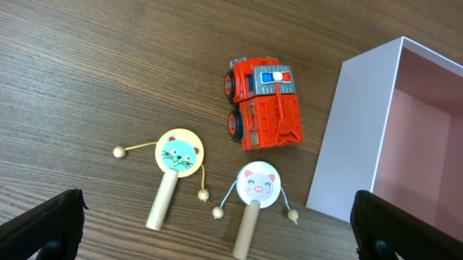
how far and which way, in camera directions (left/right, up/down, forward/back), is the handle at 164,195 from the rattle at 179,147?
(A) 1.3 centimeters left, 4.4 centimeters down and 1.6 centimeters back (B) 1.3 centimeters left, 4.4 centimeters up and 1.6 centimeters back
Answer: A
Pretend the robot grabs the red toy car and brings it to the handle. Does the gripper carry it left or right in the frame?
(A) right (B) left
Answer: B
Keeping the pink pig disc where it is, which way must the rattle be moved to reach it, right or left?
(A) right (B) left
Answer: A
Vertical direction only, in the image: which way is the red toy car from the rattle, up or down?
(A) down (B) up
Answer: B
